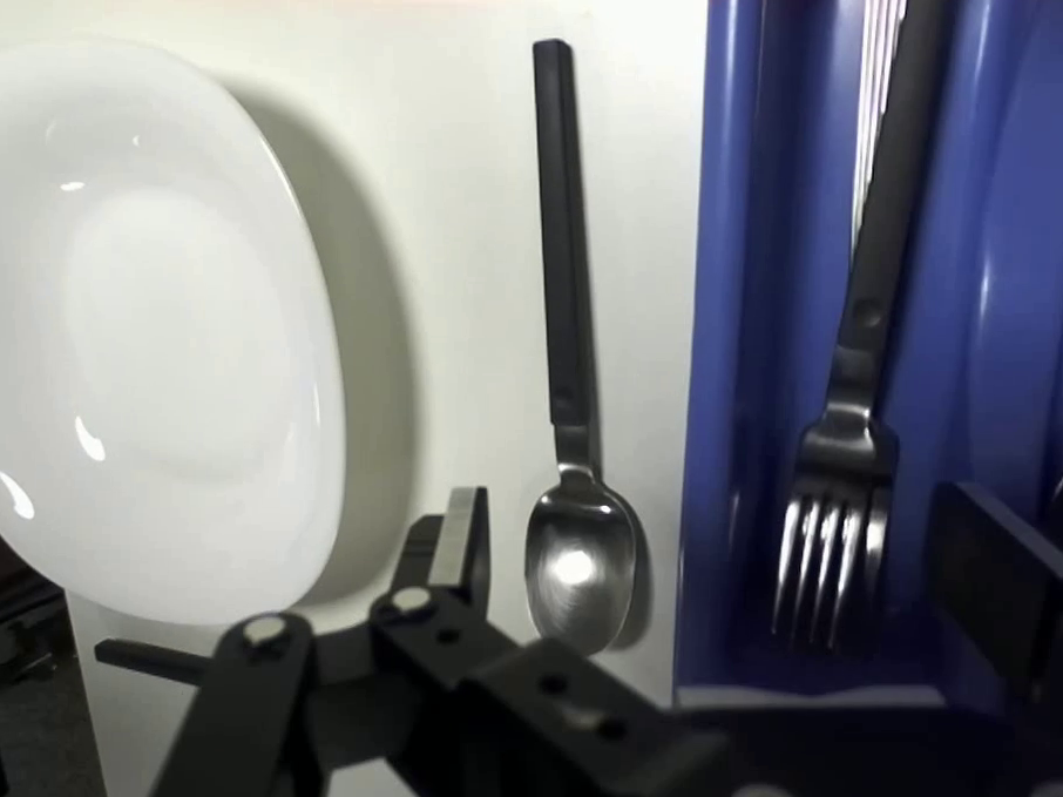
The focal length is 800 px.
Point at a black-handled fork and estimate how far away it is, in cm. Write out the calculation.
Position in the image: (825, 614)
Edge pixels: (822, 649), (892, 58)
Span in pixels = sqrt((892 - 822)**2 + (649 - 58)**2) = 595 px
True span ~ 15.7 cm
Distance from the camera = focal length * true span / span in pixels = 800 * 15.7 / 595 = 21.1 cm
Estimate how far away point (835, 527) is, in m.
0.222
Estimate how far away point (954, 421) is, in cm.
21.1
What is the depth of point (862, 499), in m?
0.219
